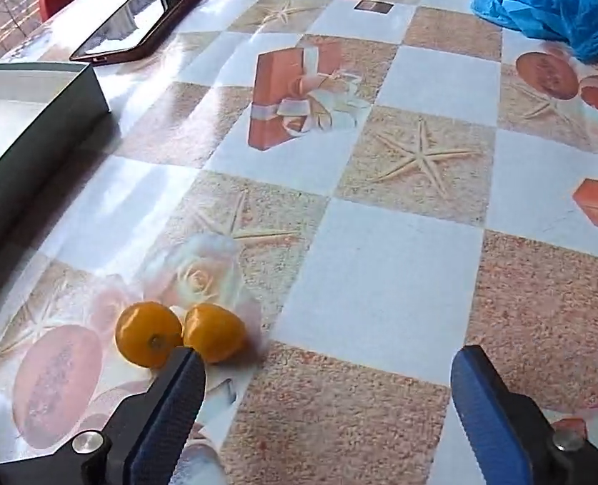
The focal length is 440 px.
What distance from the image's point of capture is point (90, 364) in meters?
0.15

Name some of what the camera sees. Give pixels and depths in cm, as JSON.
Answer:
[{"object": "phone", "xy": [148, 12], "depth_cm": 31.9}, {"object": "blue crumpled glove", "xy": [552, 5], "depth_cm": 22.6}]

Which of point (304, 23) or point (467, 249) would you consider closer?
point (467, 249)

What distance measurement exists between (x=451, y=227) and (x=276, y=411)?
95mm

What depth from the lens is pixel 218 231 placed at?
0.586 ft

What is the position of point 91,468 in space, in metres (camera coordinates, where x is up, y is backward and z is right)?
(-0.042, -0.068, -0.040)

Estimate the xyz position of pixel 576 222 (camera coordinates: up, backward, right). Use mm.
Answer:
(8, -157, 116)

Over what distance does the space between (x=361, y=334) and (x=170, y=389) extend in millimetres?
71

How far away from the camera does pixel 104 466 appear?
71mm

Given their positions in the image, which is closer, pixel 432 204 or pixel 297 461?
pixel 297 461

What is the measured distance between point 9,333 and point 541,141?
264 mm

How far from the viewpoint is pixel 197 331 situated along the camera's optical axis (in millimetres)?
136

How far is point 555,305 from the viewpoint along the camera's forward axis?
13.9 cm

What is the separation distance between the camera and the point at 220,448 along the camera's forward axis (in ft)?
0.42

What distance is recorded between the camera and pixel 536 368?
12.7cm

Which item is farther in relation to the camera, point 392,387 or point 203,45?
point 203,45

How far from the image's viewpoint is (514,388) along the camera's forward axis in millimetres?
124

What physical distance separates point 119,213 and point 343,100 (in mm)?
125
